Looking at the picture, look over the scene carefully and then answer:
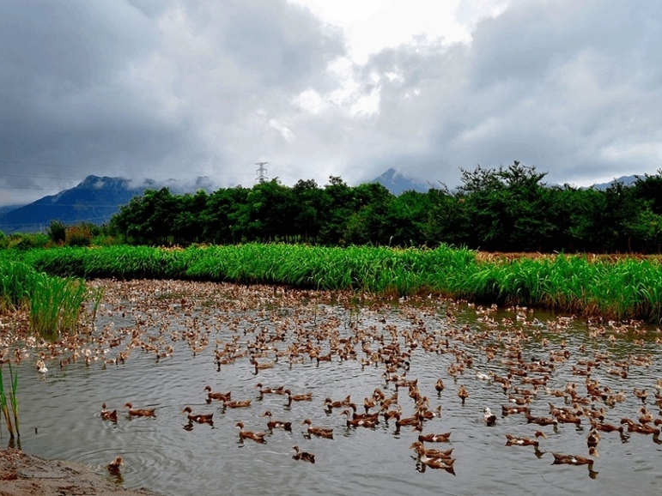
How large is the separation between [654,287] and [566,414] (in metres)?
7.16

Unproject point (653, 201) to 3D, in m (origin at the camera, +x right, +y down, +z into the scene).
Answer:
(11.54, -1.67, 21.17)

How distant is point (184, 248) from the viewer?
3334 centimetres

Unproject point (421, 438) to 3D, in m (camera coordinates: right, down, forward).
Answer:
(0.91, 1.93, 5.93)

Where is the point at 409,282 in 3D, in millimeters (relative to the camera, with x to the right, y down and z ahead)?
(2279, 1005, 16913)

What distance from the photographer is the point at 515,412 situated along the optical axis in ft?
22.3

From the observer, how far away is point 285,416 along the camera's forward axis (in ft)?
22.4

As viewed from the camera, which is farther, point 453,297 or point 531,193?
point 531,193

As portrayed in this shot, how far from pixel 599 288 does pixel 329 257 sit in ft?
30.0

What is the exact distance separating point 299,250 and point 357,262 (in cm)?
462

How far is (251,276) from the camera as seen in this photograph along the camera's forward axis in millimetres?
21271

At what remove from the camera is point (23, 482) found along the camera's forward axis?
4.79m

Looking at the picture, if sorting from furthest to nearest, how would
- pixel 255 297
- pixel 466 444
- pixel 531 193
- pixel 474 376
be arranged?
pixel 531 193
pixel 255 297
pixel 474 376
pixel 466 444

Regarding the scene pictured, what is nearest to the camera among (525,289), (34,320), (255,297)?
(34,320)

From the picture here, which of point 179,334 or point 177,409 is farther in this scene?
point 179,334

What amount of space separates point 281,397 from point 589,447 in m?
3.62

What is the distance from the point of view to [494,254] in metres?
19.6

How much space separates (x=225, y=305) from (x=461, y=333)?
272 inches

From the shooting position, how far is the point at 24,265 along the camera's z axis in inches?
561

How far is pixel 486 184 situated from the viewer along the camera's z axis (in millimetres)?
31931

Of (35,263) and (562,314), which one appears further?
(35,263)

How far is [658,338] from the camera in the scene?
34.8ft

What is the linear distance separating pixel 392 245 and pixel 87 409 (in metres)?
19.8
